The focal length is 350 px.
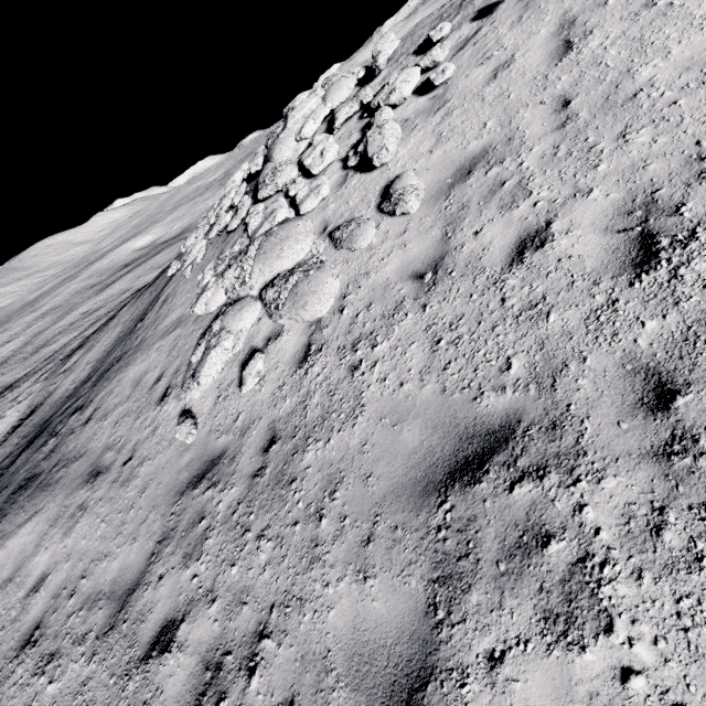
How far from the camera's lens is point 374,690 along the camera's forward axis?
2492mm

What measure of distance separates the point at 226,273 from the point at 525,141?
243 inches

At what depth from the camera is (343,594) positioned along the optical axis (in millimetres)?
3018

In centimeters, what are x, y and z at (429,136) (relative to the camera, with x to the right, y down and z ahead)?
(137, -389, 633)

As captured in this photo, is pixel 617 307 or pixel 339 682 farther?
pixel 617 307

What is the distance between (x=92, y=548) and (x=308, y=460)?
14.9 feet

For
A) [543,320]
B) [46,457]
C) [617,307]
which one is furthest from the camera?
[46,457]

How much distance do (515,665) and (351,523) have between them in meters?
1.60

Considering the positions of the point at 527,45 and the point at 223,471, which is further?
the point at 527,45

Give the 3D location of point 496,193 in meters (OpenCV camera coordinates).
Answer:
(1.89, -2.10, 4.64)

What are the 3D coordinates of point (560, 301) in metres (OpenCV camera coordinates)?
(1.99, -0.49, 3.38)

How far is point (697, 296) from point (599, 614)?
2421 mm

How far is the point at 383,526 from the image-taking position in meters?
3.17

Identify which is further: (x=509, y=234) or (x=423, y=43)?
(x=423, y=43)

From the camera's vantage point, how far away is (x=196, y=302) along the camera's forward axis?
854 cm

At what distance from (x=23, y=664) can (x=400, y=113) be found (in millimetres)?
11351

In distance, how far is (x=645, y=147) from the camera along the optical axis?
366cm

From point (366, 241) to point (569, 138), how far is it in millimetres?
2917

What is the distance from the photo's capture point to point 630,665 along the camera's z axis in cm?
191

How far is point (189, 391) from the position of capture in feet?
22.5

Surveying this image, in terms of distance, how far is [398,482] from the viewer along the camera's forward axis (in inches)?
131

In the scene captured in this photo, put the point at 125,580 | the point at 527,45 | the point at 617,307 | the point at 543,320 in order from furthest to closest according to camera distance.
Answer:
1. the point at 527,45
2. the point at 125,580
3. the point at 543,320
4. the point at 617,307

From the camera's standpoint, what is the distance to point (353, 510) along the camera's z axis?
11.3 feet
